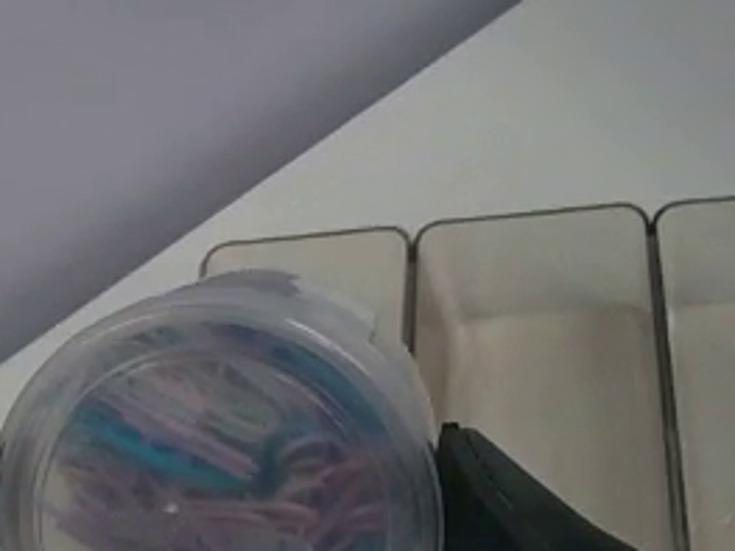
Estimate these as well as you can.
I'd like to know which is nearer the camera: the surface at 364,275 or the surface at 155,211.
Options: the surface at 364,275 | the surface at 155,211
the surface at 364,275
What is the range offset of the surface at 448,199 behind the surface at 135,446?
Options: 140.7 cm | 288.1 cm | 68.7 cm | 33.5 cm
33.5 cm
Along the viewing direction, how far away is the surface at 442,253?
Options: 39.3 cm | 20.6 cm
39.3 cm
In this picture, how far from the camera is the surface at 437,317?
Options: 40.1 cm | 26.7 cm
40.1 cm
Depth of the surface at 635,222 from the viewer?
Options: 37.6 cm | 11.9 cm | 6.7 cm | 21.1 cm
37.6 cm
Distance from the surface at 448,199 to the surface at 364,275?
Options: 8.7 cm | 5.8 cm
8.7 cm
